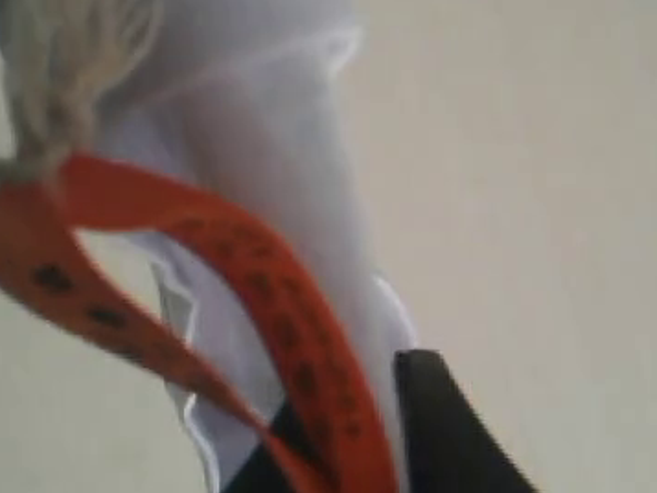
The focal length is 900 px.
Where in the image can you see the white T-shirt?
(243, 39)

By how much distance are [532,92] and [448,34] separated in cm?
5.4

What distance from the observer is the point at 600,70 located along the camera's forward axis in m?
0.438

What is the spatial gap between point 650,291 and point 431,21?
0.186 m

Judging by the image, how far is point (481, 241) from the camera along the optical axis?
1.380 ft

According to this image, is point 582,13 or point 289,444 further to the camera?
point 582,13

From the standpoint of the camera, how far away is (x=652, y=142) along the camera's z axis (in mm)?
456

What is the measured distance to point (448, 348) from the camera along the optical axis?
1.379 feet

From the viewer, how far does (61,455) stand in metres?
0.356

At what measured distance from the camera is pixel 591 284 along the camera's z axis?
450 mm

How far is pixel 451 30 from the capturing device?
40.1cm

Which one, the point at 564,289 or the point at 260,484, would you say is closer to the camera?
the point at 260,484

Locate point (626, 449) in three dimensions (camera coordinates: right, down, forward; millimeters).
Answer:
(152, 103, 471)

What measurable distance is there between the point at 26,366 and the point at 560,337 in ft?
0.805

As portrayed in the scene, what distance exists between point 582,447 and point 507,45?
0.203 meters

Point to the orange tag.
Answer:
(251, 267)

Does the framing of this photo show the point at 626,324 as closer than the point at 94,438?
No

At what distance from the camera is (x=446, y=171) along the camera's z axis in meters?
0.408

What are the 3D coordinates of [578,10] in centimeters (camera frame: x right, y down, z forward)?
(12.1, -11.5, 42.9)
